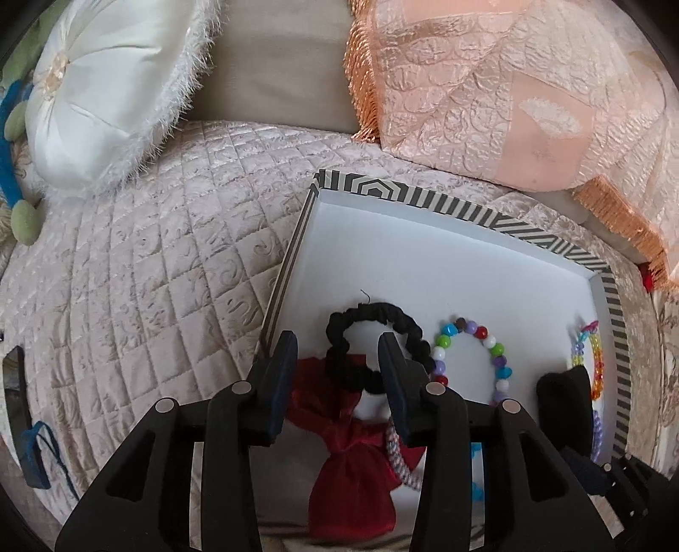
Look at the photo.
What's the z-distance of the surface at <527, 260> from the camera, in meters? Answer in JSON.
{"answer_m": 0.200}
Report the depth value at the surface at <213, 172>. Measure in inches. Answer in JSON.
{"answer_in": 9.1}
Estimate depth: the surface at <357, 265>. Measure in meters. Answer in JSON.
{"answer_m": 0.183}
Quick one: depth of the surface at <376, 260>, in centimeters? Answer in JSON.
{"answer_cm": 18.6}
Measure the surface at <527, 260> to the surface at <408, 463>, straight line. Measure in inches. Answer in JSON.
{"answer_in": 8.0}
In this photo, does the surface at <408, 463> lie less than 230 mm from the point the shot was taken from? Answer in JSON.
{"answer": true}
